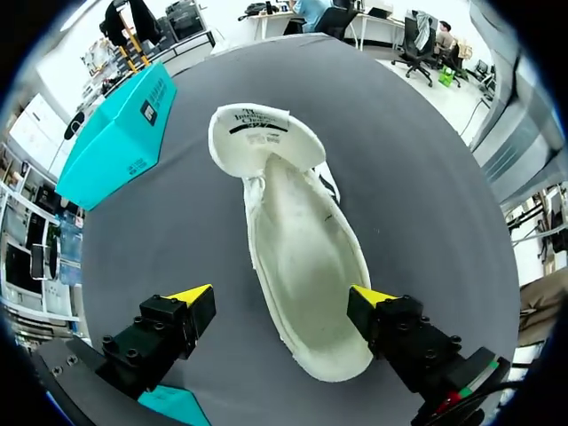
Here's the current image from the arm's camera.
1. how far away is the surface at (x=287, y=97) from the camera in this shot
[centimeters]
32.7 cm.
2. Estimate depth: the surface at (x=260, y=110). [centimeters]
8.4 cm.
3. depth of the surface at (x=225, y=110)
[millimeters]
78 mm.
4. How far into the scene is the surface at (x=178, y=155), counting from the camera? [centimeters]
30.1 cm.
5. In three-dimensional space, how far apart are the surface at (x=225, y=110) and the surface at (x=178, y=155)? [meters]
0.286 m.
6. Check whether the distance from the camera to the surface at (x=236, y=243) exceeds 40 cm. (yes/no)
No.
